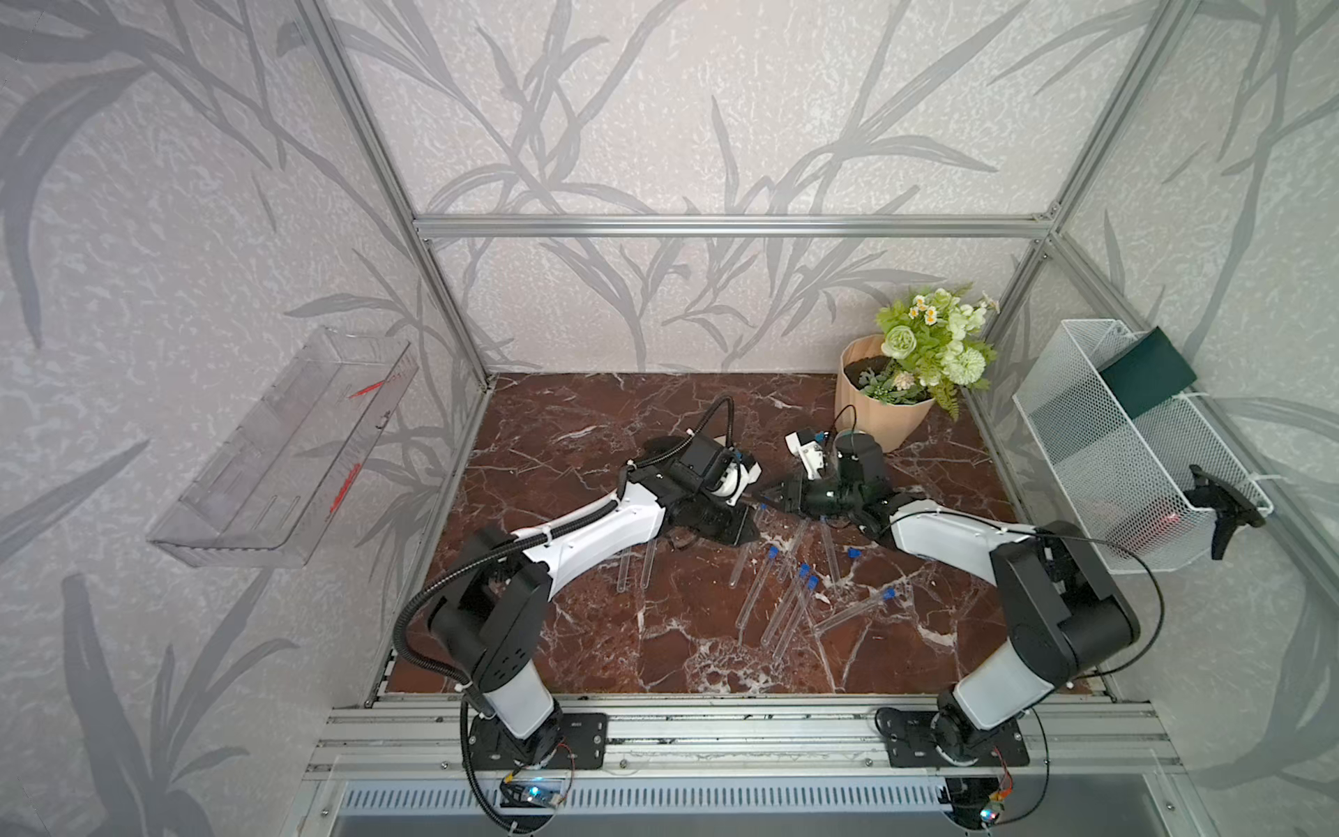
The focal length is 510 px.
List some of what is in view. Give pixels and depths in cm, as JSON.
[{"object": "white wire mesh basket", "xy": [1067, 400], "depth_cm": 104.5}, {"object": "green white artificial flowers", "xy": [925, 362], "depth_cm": 88.2}, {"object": "aluminium front rail", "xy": [787, 739], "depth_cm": 76.6}]
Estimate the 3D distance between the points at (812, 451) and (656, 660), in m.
0.422
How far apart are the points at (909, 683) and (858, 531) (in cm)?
29.4
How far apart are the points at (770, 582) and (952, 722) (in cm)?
33.7
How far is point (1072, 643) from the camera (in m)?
0.456
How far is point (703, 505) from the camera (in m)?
0.721
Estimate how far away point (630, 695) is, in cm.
80.6
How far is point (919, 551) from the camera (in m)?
0.636
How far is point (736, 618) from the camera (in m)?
0.862
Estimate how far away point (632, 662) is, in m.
0.824
